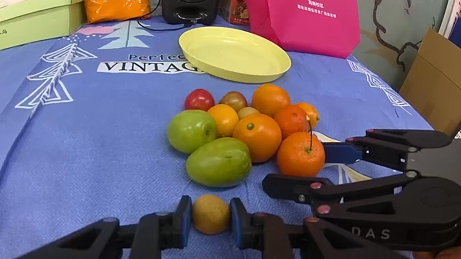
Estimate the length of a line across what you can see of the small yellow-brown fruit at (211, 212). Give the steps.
Physical span ≈ 2.6 cm
Opposite edges: (211, 194), (211, 235)
Span in the image = 235 − 194 = 41 px
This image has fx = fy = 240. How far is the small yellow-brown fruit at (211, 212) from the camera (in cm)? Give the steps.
Depth = focal length × physical span / span in the image = 240 × 2.6 / 41 = 15.2 cm
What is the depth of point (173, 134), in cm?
19.4
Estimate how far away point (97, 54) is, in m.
0.34
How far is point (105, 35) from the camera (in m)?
0.40
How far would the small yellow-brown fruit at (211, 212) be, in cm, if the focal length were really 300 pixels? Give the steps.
Depth = focal length × physical span / span in the image = 300 × 2.6 / 41 = 19.0 cm
